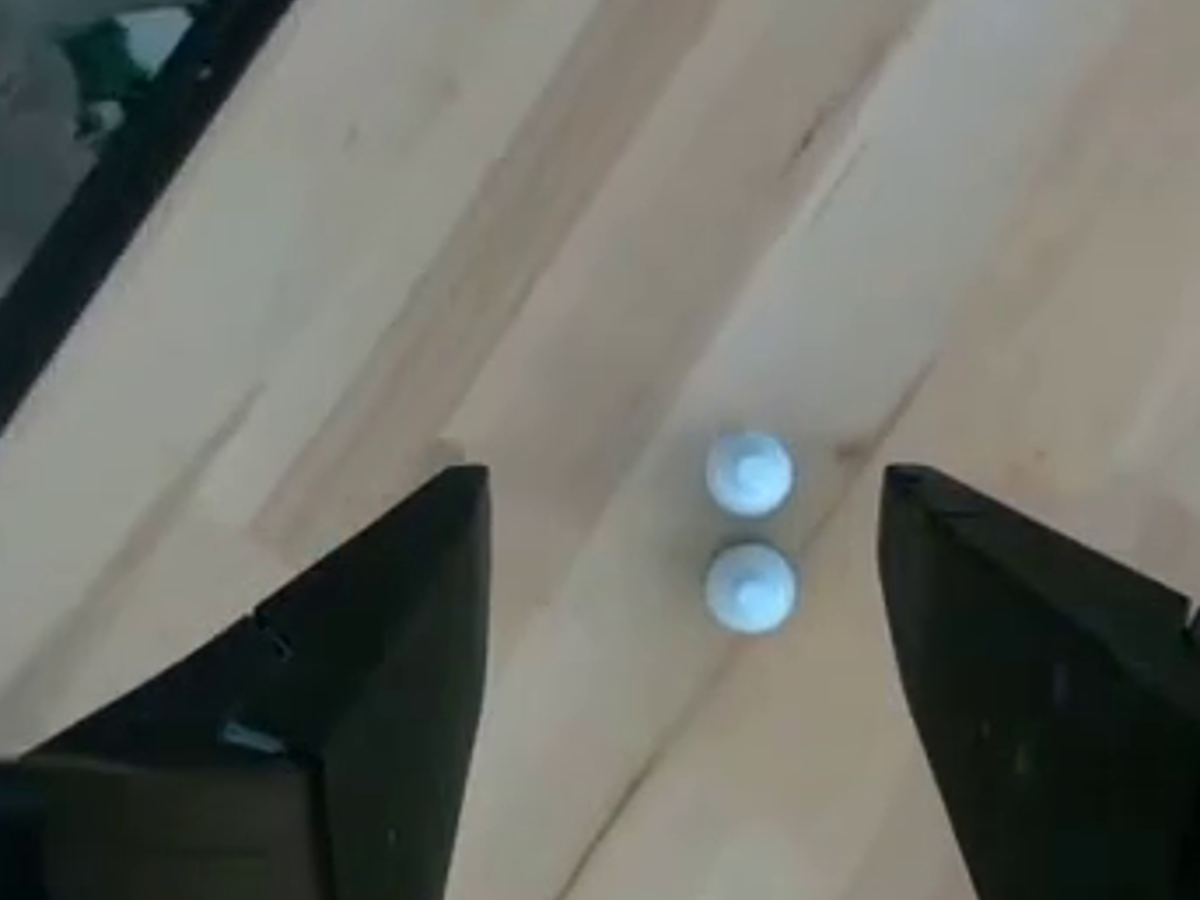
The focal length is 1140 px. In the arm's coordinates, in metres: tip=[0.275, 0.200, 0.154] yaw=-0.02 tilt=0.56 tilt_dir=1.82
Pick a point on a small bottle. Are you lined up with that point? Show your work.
Small bottle: pixel (750, 579)
Where the gripper would land: (752, 541)
Offset right in the picture ≈ -0.001 m
Offset up in the picture ≈ -0.007 m
Picture right, in the arm's axes = (cos(yaw), sin(yaw)) = (cos(-0.02), sin(-0.02)) = (1.000, -0.020)
Picture up, in the arm's axes = (-sin(yaw), cos(yaw)) = (0.020, 1.000)
Move = offset right × picture right + offset up × picture up = -0.001 × (1.000, -0.020) + (-0.007) × (0.020, 1.000) = (-0.001, -0.007) m
New position = tip + move = (0.275, 0.200) + (-0.001, -0.007) = (0.274, 0.193) m
Length of the move = √((-0.001)² + (-0.007)²) = 0.007 m
Lined up (within 0.02 m)? 0.007 < 0.02, so yes
